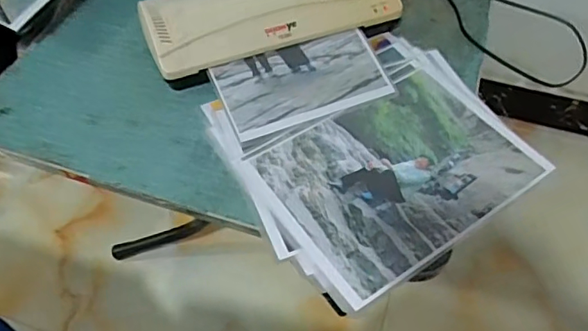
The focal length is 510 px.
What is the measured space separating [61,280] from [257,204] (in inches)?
23.85

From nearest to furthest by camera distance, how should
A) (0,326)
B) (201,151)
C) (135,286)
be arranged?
(0,326) < (201,151) < (135,286)

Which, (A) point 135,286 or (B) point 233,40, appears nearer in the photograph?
(B) point 233,40

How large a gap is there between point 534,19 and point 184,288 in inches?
30.21

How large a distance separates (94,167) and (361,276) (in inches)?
12.85

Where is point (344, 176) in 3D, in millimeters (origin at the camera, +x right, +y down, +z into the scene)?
(57, 13, 581)

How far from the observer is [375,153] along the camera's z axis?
0.603 metres

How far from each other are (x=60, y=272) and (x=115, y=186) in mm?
506

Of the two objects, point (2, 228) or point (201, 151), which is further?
point (2, 228)

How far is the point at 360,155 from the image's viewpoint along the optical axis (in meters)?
0.601

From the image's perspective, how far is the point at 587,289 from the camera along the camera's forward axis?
0.976 metres

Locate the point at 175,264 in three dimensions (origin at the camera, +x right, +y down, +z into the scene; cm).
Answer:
(-22.6, 18.9, 97.9)

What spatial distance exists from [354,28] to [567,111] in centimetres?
72.7

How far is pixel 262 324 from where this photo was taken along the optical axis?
3.037 ft

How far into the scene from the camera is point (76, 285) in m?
0.964

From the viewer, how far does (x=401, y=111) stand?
64.6 centimetres

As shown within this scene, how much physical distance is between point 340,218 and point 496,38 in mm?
557

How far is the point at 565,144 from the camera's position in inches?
48.20

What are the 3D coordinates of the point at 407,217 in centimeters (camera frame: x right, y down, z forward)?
(12.3, 5.6, 55.1)

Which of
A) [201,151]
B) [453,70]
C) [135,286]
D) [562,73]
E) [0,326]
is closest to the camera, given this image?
[0,326]

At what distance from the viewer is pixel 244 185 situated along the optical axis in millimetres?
571

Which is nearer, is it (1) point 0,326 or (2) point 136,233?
(1) point 0,326

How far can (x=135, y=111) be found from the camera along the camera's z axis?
0.645m
